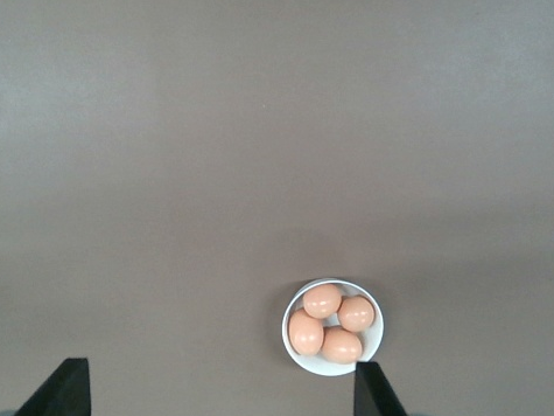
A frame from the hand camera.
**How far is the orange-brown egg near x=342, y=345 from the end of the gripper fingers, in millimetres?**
388 millimetres

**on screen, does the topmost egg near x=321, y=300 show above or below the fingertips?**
Above

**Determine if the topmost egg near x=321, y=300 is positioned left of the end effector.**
Nope

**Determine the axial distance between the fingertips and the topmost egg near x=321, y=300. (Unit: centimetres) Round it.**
34 centimetres

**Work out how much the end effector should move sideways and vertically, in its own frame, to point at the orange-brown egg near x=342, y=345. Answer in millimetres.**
Right 114 millimetres, then down 142 millimetres

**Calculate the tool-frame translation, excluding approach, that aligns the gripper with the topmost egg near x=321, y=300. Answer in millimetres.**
Right 89 millimetres, then down 88 millimetres

